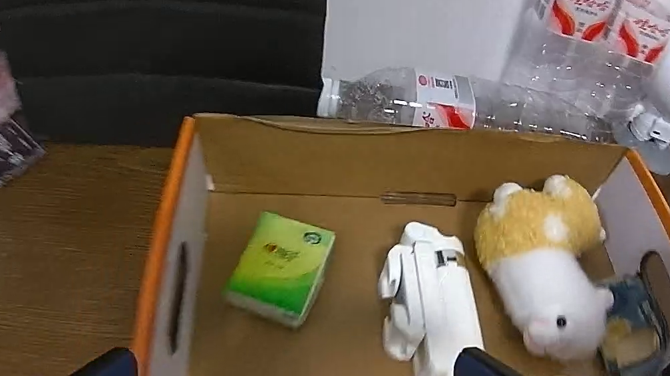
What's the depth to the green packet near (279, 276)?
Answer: 28.9 cm
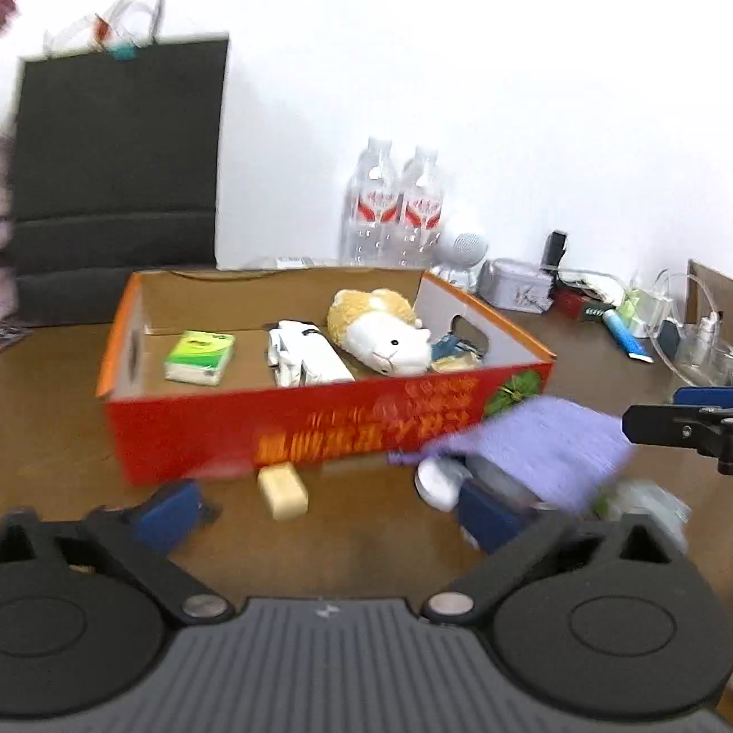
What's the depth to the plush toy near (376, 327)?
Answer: 37.0 cm
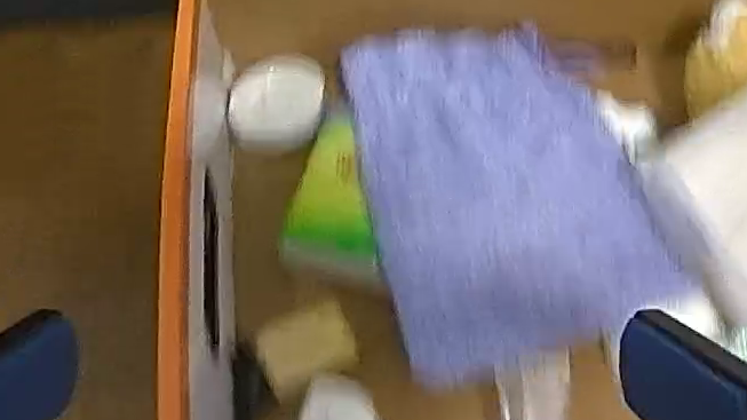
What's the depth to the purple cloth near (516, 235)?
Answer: 27.6 cm
